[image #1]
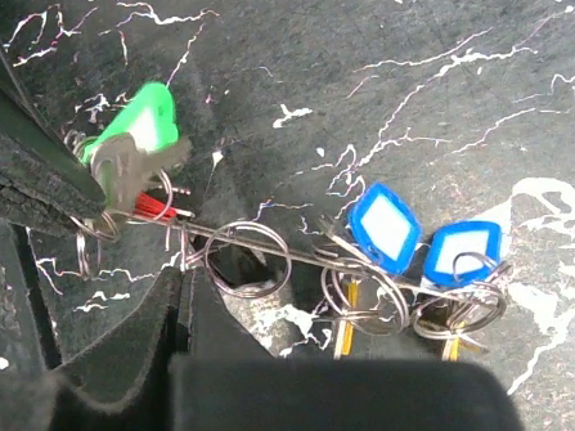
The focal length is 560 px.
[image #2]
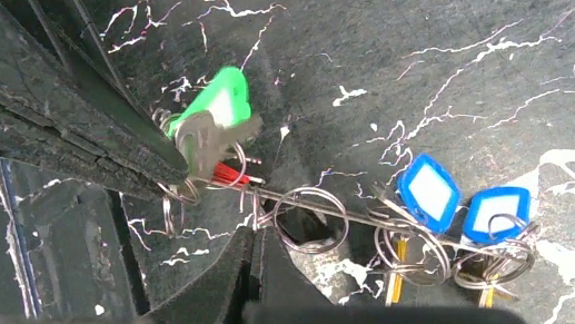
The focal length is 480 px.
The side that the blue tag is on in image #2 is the right.
